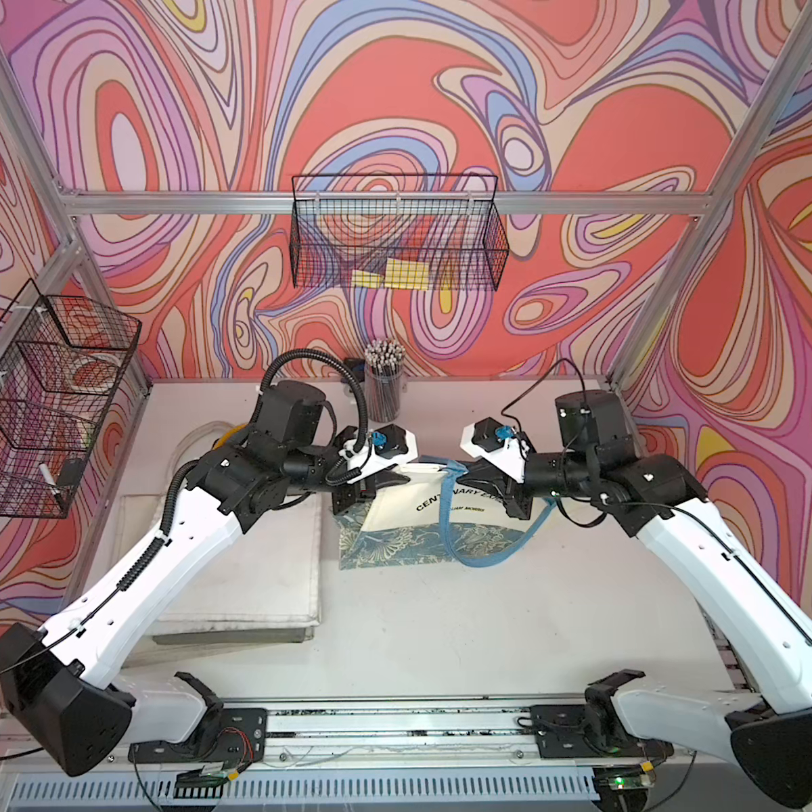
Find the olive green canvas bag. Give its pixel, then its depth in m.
(206, 636), 0.807 m
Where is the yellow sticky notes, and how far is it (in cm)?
(398, 273), 93.3 cm
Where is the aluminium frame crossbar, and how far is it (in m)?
(122, 200), 0.910 m
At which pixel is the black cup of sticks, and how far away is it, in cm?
(386, 358), 101.7 cm
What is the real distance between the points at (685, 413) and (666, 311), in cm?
23.5
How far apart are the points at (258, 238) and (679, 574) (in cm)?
89.3
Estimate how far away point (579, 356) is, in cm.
123.4
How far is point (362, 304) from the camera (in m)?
1.12
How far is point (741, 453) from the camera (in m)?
0.86
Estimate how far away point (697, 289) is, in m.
0.99
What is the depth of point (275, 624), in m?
0.81
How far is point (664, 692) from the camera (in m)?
0.59
